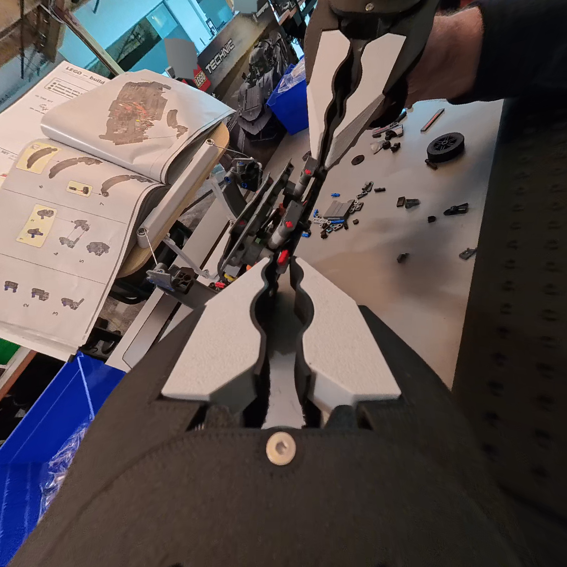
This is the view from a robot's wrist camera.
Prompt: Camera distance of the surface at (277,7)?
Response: Approximately 92.3 in.

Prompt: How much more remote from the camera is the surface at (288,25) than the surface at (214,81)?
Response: 77.9 in more distance.

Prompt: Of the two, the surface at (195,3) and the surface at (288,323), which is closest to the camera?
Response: The surface at (288,323), by the look of it.

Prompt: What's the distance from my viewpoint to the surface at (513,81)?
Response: Close to 9.9 in.

